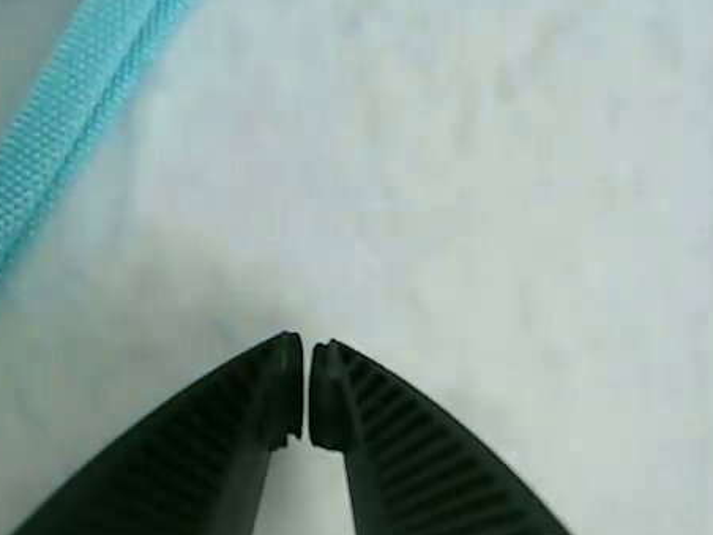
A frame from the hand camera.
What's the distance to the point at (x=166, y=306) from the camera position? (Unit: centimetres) Approx. 15.4 centimetres
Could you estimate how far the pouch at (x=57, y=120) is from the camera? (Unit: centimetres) Approx. 15.4 centimetres
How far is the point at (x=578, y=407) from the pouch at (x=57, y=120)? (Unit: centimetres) Approx. 13.3 centimetres
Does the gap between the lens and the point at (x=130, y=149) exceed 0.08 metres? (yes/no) Yes
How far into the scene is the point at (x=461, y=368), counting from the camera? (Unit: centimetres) Approx. 16.2 centimetres
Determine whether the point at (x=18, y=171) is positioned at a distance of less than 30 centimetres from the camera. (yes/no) Yes
